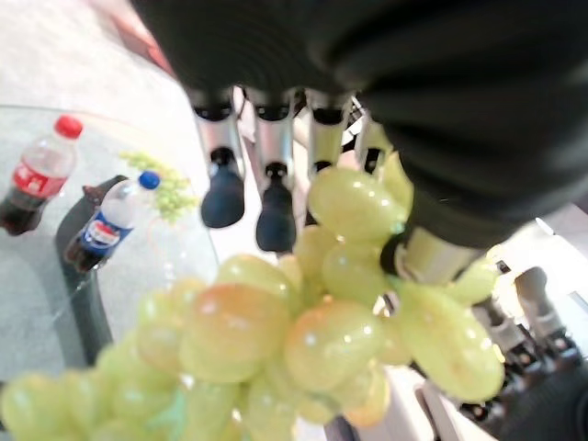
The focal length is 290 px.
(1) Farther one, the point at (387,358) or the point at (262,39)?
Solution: point at (387,358)
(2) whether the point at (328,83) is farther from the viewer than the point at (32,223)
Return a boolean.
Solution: False
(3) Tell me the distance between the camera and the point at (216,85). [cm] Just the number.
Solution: 8.1
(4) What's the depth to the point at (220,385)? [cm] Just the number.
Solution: 11.4
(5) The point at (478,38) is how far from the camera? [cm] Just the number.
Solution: 4.3
